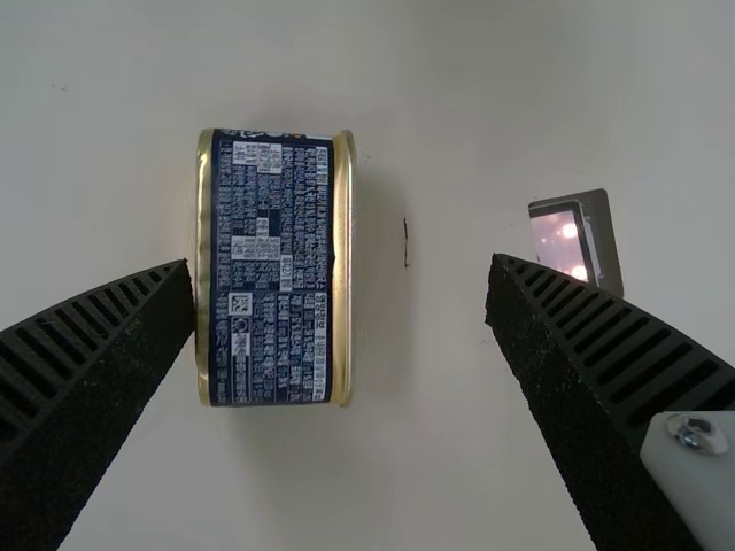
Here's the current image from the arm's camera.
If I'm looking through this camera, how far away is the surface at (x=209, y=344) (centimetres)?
About 14.2 centimetres.
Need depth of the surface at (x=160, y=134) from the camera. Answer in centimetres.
About 19.0 centimetres.
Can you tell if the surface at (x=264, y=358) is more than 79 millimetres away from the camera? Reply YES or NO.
YES.
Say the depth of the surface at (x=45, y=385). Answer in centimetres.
About 7.5 centimetres.
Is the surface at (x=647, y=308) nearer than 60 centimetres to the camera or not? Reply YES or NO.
YES.
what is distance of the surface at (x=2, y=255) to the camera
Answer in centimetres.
About 17.5 centimetres.
